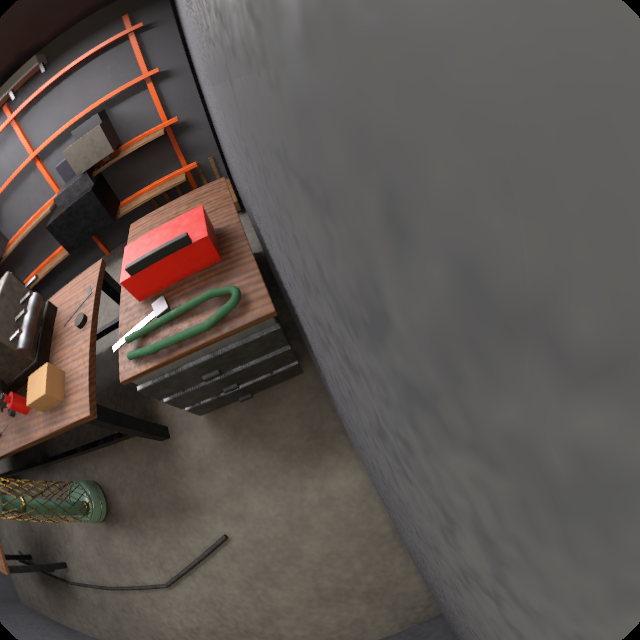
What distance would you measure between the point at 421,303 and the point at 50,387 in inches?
69.48

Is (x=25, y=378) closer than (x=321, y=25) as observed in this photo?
No

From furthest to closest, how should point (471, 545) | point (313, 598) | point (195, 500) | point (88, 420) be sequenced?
point (195, 500)
point (313, 598)
point (88, 420)
point (471, 545)

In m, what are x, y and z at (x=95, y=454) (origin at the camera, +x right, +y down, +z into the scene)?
(-2.043, 1.224, 1.576)

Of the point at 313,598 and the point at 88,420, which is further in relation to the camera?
the point at 313,598

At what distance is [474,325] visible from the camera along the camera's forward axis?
0.081 m

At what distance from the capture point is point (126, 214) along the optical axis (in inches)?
104.58

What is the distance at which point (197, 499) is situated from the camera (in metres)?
1.424

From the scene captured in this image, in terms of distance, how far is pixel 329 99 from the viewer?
96 millimetres

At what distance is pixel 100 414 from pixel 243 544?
1213mm

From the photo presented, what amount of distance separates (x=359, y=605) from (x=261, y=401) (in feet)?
5.351

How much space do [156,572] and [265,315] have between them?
222.8 cm

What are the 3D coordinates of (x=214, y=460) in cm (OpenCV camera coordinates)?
(-73.3, 97.6, 156.5)

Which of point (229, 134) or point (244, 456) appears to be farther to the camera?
point (244, 456)

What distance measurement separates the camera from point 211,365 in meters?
1.185

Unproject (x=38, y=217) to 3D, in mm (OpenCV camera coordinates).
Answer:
(-3397, -1237, 1710)

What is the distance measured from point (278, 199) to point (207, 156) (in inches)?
126.24

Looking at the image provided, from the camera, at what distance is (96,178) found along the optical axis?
1.879 metres

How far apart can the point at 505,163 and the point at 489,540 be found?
0.209m

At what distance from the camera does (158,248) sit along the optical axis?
102.0 centimetres

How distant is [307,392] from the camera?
1758 mm

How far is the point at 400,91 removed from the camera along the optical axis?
5.8 centimetres

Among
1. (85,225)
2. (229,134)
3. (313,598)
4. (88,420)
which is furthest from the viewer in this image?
(85,225)
